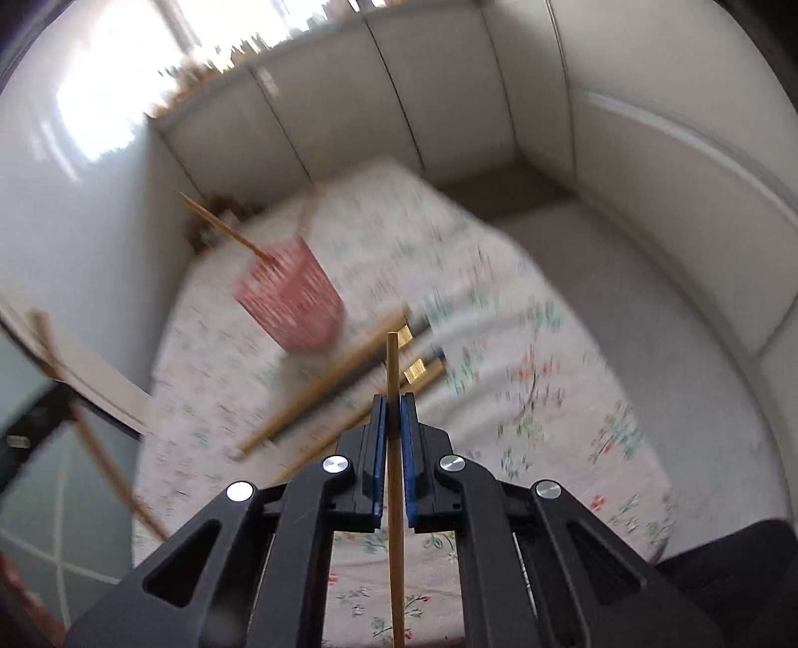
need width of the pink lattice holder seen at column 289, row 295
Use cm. 9.3
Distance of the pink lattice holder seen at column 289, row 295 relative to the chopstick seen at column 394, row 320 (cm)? 11.1
